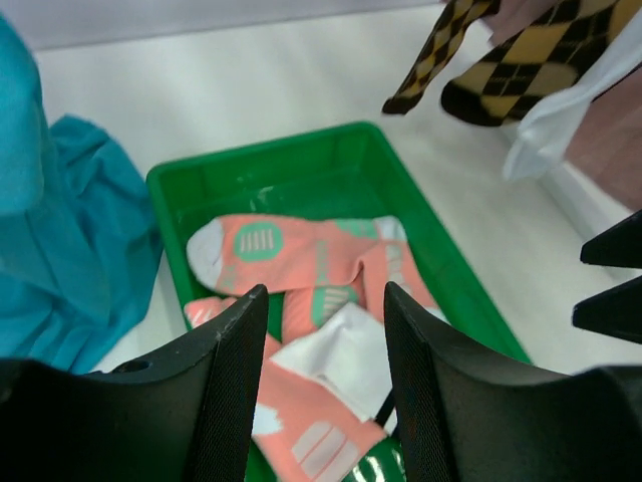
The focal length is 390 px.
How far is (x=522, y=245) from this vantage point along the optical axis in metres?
0.456

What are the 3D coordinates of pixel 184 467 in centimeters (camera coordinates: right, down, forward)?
(-2.6, 4.1, 7.1)

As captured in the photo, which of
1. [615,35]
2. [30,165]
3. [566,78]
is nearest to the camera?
[30,165]

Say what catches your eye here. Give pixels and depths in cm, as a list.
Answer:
- white cloth (562, 109): 23.0 cm

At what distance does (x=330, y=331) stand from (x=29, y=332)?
0.241 meters

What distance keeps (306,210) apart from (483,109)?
212 mm

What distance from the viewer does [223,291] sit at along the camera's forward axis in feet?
1.152

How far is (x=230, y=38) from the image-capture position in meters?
0.584

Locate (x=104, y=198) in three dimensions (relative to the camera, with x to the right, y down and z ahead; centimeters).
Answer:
(-23.0, -4.6, 40.4)

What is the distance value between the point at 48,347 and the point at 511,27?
1.660 ft

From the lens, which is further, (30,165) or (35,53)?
(35,53)

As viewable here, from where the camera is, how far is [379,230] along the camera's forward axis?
402mm

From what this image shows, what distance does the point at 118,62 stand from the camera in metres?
0.525

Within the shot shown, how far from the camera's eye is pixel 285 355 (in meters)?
0.325

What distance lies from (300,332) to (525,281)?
10.13 inches

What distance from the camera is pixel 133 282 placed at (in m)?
0.365

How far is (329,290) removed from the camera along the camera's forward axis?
1.205 feet

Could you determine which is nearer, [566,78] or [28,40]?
[566,78]
